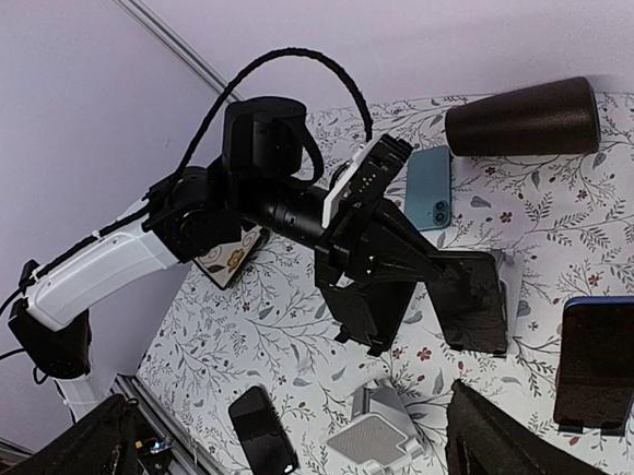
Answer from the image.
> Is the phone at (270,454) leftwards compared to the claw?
yes
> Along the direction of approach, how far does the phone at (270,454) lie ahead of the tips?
about 20.7cm
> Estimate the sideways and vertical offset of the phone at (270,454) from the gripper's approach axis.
left 2.1cm, then down 38.4cm
